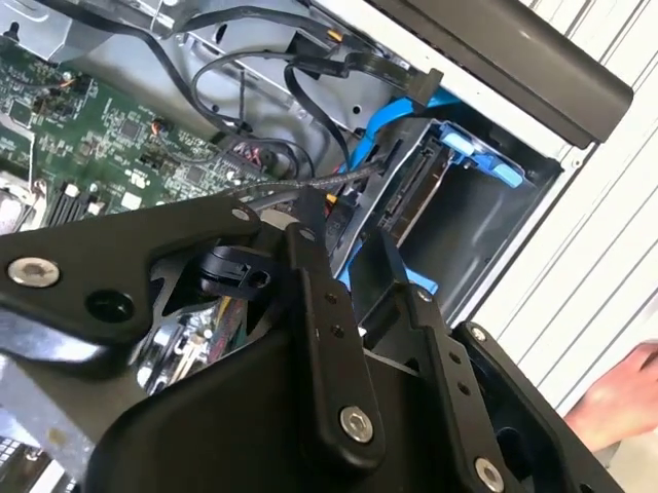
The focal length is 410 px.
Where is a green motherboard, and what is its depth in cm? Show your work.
Position in the image: (85, 138)
Edge pixels: (92, 194), (134, 101)
Size in pixels = √((134 - 92)² + (194 - 101)²) = 102 px
Actual size ≈ 8.0 cm
Depth = focal length · actual size / size in pixels = 410 · 8.0 / 102 = 32.2 cm
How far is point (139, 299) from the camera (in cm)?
6.9
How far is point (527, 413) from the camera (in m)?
0.094
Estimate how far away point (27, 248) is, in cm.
6.7
